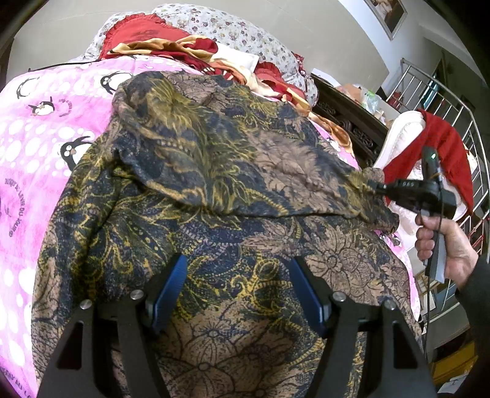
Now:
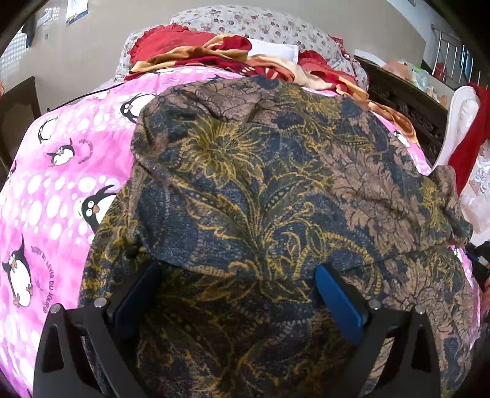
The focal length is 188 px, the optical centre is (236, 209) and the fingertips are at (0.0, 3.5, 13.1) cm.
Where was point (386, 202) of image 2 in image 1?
[301, 176]
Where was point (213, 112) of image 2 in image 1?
[178, 92]
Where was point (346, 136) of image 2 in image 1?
[279, 132]
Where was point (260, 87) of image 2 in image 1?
[217, 84]
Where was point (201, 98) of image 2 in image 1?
[171, 81]
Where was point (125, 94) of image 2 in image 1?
[106, 69]
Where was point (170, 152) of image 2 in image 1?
[142, 110]
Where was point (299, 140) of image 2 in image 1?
[233, 123]
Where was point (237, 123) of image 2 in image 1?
[195, 101]
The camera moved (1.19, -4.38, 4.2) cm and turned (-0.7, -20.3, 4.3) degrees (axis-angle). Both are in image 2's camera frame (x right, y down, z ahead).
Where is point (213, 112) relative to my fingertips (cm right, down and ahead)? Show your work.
In image 1: (178, 92)
Lens distortion: too large to triangulate
Estimated depth: about 16.9 cm
Right of the camera: about -2.4 cm
Down from the camera: about -9.7 cm
From the fingertips = (right, down, depth) - fingertips = (-2.4, -9.7, 16.9) - (0.0, 3.5, 13.1) = (-2.4, -13.2, 3.8) cm
Would closing now pinch that exact spot? no
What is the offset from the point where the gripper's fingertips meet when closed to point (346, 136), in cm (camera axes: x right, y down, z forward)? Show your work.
In image 1: (279, 132)
Lens distortion: too large to triangulate
Estimated depth: about 19.0 cm
Right of the camera: about 13.5 cm
Down from the camera: about -8.9 cm
From the fingertips = (right, down, depth) - fingertips = (13.5, -8.9, 19.0) - (0.0, 3.5, 13.1) = (13.5, -12.4, 5.9) cm
Would closing now pinch that exact spot? no
